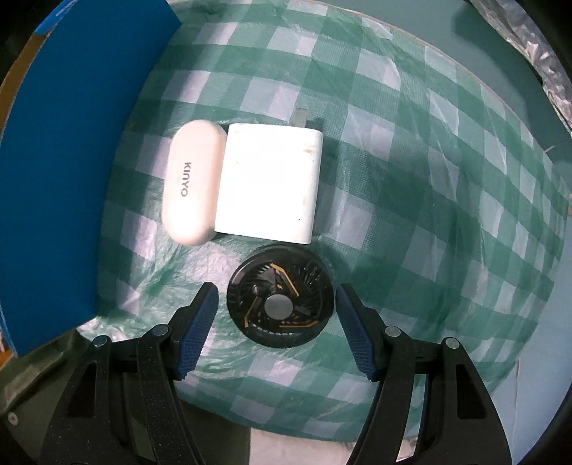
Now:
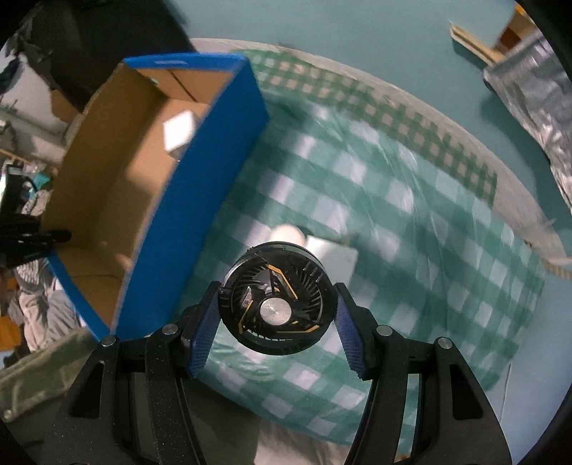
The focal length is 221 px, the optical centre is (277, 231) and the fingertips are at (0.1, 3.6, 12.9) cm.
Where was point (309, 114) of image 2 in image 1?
[230, 4]
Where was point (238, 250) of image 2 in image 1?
[146, 185]
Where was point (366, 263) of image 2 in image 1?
[341, 160]
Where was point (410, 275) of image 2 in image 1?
[421, 180]
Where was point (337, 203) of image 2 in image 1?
[278, 84]
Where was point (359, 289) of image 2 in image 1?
[335, 210]
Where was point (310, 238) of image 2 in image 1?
[231, 129]
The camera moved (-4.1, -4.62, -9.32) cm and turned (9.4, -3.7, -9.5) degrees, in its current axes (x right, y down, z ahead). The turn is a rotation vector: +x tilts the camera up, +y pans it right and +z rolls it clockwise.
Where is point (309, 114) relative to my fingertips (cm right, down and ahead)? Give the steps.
Same point in image 1: (230, 4)
Lens distortion: too large to triangulate
Depth by eye ≈ 24.6 cm
Right of the camera ≈ 4.0 cm
Down from the camera ≈ -14.6 cm
From the fingertips = (right, down, depth) − fingertips = (4.0, -14.6, 24.6) − (0.1, 3.6, 12.9) = (3.9, -18.2, 11.7) cm
Between the fingers? no
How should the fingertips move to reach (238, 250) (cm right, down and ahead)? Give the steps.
Same point in image 1: (146, 185)
Lens distortion: too large to triangulate
Depth by eye ≈ 24.4 cm
Right of the camera = (x − centre x) × depth / focal length = (238 − 277) × 24.4 / 221 = -4.3 cm
Down from the camera = (y − centre y) × depth / focal length = (250 − 231) × 24.4 / 221 = 2.1 cm
From the fingertips = (right, down, depth) − fingertips = (-4.3, 2.1, 24.4) − (0.1, 3.6, 12.9) = (-4.4, -1.5, 11.5) cm
Between the fingers? no
